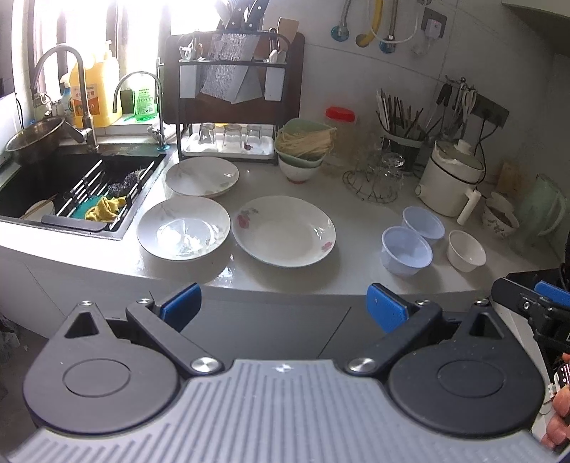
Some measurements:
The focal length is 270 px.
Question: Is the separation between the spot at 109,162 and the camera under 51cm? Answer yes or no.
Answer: no

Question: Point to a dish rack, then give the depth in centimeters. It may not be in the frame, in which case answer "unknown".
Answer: 232,96, 65cm

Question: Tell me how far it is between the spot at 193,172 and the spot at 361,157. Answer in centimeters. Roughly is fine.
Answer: 47cm

